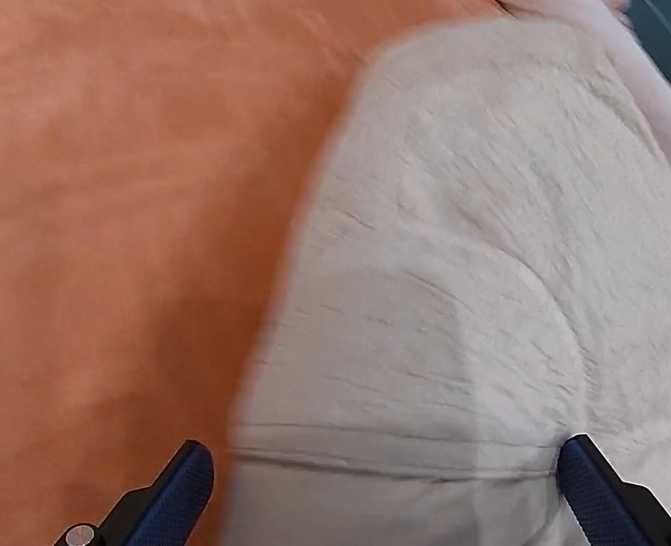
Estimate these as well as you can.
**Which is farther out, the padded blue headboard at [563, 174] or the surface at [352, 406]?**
I don't see the padded blue headboard anywhere in the frame.

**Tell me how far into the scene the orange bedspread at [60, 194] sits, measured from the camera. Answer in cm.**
The orange bedspread at [60, 194] sits about 15.8 centimeters away.

